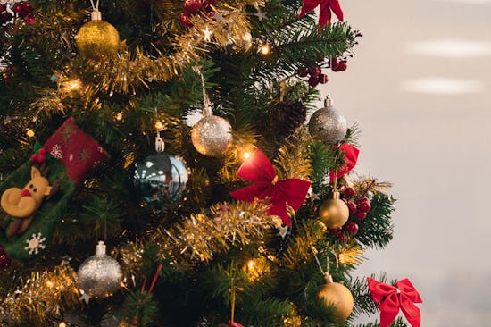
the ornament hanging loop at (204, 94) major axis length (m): 0.05
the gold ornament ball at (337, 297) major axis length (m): 0.05
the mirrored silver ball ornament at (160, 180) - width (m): 0.06
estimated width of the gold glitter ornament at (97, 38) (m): 0.05
